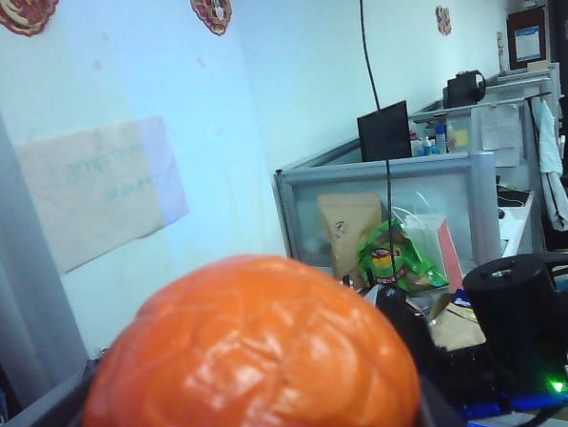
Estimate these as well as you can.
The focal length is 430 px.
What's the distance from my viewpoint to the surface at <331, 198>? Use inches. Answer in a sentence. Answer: Its depth is about 47.5 inches.
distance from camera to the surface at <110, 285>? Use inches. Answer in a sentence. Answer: The depth is 30.7 inches.
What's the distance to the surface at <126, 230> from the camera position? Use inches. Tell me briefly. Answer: Roughly 31.8 inches.
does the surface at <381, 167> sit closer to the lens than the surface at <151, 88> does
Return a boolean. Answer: false
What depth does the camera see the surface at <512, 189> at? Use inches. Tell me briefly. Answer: Looks like 80.7 inches.
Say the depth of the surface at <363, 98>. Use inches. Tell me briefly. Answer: Depth: 79.6 inches.
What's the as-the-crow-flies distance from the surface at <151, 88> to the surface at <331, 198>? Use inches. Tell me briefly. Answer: Best guess: 22.1 inches.
